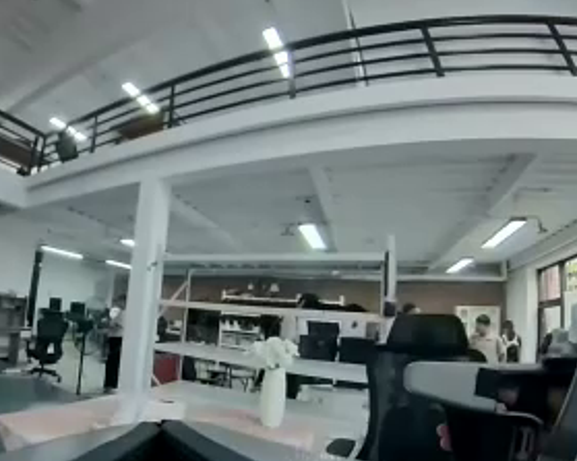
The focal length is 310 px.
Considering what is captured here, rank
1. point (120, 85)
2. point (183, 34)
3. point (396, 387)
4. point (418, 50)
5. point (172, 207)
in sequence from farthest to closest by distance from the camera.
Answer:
1. point (120, 85)
2. point (183, 34)
3. point (172, 207)
4. point (418, 50)
5. point (396, 387)

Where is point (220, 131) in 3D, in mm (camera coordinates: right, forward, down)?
(-553, 2680, -878)

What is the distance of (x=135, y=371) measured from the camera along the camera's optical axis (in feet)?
7.632

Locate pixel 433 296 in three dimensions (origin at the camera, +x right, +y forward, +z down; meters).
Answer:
(2.953, 6.507, 1.247)

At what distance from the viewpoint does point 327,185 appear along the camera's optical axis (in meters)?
3.434

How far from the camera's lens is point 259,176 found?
350.8 cm

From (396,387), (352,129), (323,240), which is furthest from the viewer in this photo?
(323,240)

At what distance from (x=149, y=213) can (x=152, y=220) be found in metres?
0.077

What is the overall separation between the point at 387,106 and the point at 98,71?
250.18 inches

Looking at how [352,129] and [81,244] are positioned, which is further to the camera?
[81,244]

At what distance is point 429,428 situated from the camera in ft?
3.903

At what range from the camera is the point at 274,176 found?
3489 mm

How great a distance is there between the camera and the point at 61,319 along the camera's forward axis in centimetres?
372.5

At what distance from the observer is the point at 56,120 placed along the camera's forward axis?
21.487 ft

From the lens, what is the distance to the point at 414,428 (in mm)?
1203

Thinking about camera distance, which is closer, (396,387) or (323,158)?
(396,387)

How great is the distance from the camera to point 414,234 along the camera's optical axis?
5.023m

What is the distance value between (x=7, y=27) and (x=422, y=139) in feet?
23.743

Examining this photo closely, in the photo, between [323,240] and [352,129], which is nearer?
[352,129]

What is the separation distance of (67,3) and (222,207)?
4.761m

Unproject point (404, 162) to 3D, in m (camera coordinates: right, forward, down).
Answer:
(1.105, 3.126, -0.638)

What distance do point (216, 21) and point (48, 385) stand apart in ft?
21.294

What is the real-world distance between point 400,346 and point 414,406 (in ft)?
0.838
